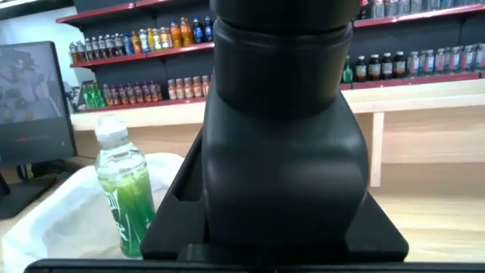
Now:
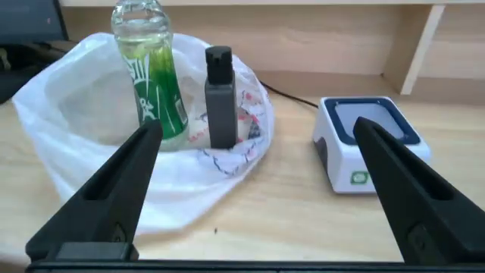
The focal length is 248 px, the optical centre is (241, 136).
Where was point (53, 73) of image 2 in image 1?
[40, 213]
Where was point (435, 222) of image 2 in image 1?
on the gripper
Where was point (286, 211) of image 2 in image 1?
out of view
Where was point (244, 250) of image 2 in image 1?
out of view
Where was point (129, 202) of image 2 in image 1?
on the gripper
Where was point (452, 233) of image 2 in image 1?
on the gripper
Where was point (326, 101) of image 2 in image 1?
hidden
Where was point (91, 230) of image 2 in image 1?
on the gripper
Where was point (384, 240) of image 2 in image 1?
out of view
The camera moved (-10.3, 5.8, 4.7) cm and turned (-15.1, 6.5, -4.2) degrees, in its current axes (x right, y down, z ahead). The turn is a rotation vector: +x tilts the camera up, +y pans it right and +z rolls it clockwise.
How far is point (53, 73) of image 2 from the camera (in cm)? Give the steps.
In image 1: (40, 213)
Lens distortion: small
Without the rotation = (40, 213) rotated by (15.1, -6.5, 4.2) degrees = (-5, 133)
Shift in y = 133 − 73 = 60 px
Pixels from centre = 133 − 136 = -3 px
Depth = (focal length × move down − pixels from centre × move ahead) ÷ shift = (248 × 5.8 − (-3) × 4.7) ÷ 60 = (1438.4 − (-14.1)) ÷ 60 = 1452.5 ÷ 60 = 24.2 cm
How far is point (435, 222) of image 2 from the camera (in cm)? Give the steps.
In image 1: it moves with the camera, so can't triangulate
Depth ≈ 7.3 cm
